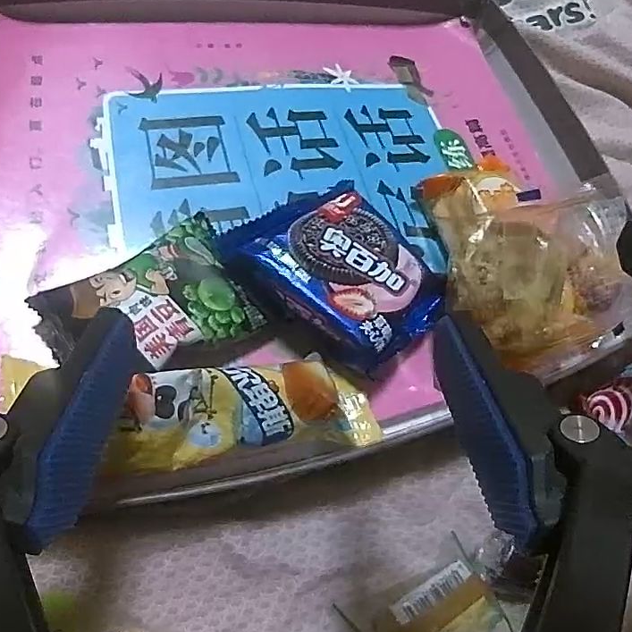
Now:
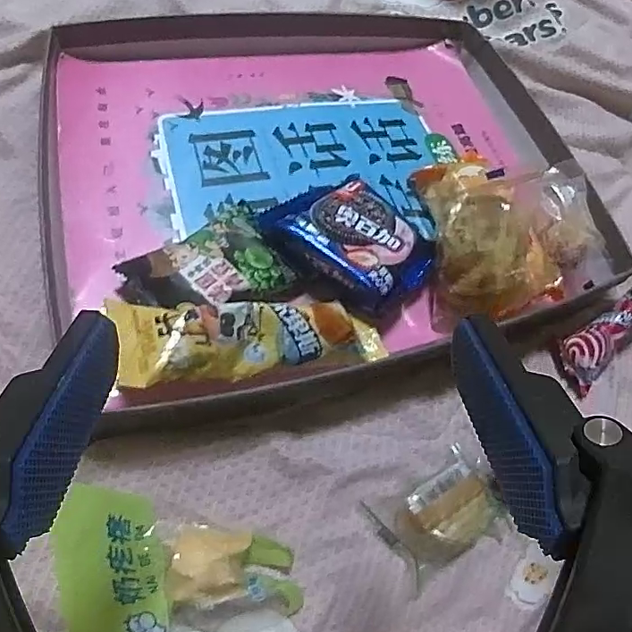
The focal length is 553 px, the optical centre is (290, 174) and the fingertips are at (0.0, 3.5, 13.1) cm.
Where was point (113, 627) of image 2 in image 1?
out of view
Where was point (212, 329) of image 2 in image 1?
[143, 410]
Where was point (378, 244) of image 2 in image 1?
[375, 283]
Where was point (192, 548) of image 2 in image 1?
out of view
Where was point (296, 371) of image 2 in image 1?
[257, 458]
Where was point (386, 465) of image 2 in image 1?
[368, 561]
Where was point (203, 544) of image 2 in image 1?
out of view
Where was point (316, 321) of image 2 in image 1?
[287, 392]
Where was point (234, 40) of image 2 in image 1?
[207, 2]
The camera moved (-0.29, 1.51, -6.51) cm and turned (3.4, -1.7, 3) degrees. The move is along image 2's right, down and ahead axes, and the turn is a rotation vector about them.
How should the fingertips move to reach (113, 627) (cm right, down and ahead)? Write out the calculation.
Same point in image 1: out of view, so can't triangulate
Depth by eye ≈ 13.1 cm
Right of the camera ≈ -5.9 cm
Down from the camera ≈ 15.1 cm
Offset = (right, down, depth) − fingertips = (-5.9, 15.1, 13.1) − (0.0, 3.5, 13.1) = (-5.9, 11.6, 0.0) cm
Between the fingers? no
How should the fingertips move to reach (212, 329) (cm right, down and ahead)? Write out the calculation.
Same point in image 1: (143, 410)
Lens distortion: too large to triangulate
Depth by eye ≈ 19.5 cm
Right of the camera = (x − centre x) × depth / focal length = (212 − 290) × 19.5 / 553 = -2.8 cm
Down from the camera = (y − centre y) × depth / focal length = (329 − 174) × 19.5 / 553 = 5.5 cm
Offset = (right, down, depth) − fingertips = (-2.8, 5.5, 19.5) − (0.0, 3.5, 13.1) = (-2.8, 2.0, 6.4) cm
Between the fingers? no
